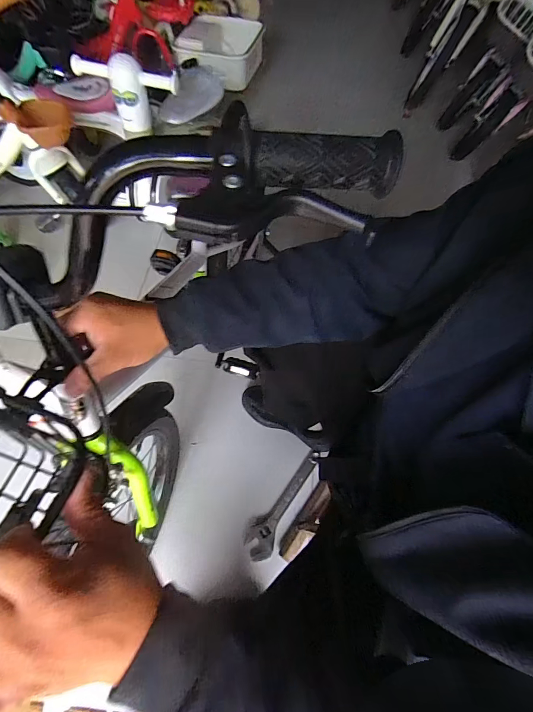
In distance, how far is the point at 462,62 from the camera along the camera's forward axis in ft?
4.945

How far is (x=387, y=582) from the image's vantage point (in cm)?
31.4

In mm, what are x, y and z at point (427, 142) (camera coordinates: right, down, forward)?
(748, -990, 1653)

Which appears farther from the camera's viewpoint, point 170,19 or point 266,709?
point 170,19

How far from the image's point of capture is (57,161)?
1070mm

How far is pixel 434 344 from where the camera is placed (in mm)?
284

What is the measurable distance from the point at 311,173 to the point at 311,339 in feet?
0.871

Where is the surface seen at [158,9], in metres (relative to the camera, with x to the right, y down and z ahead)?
(-0.439, -1.403, 1.444)

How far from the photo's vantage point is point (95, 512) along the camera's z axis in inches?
10.08

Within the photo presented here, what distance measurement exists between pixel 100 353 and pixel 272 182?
25.7cm

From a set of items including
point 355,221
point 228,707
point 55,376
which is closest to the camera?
point 355,221

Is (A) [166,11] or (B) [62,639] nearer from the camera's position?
(B) [62,639]

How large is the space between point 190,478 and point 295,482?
0.880 feet

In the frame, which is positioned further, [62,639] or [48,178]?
[48,178]

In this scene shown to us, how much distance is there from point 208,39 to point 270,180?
1829mm

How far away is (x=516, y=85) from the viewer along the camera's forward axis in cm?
127.5

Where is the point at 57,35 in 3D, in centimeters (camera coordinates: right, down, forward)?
(-70.7, -108.3, 120.8)

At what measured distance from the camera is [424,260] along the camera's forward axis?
34.3 cm

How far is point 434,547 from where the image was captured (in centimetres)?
26.7

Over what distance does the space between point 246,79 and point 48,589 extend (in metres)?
2.031

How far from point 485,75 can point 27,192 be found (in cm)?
182.6

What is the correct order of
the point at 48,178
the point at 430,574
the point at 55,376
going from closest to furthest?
1. the point at 430,574
2. the point at 55,376
3. the point at 48,178

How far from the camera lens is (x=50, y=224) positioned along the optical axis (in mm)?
1239
